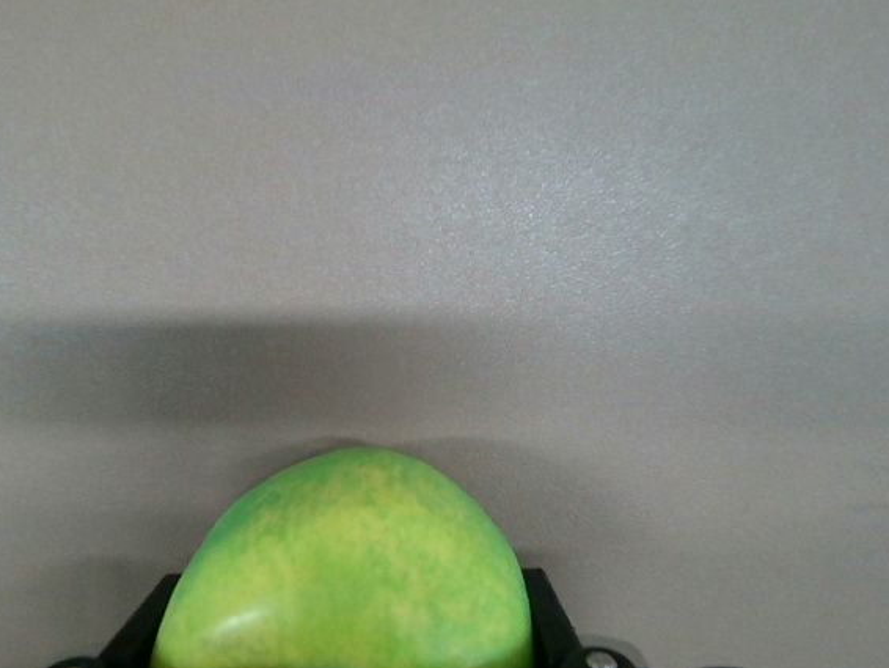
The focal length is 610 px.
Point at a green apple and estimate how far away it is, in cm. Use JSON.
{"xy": [347, 607], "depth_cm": 10.8}
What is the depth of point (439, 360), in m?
0.16
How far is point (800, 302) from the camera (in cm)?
15.5
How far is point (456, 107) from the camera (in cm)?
15.1
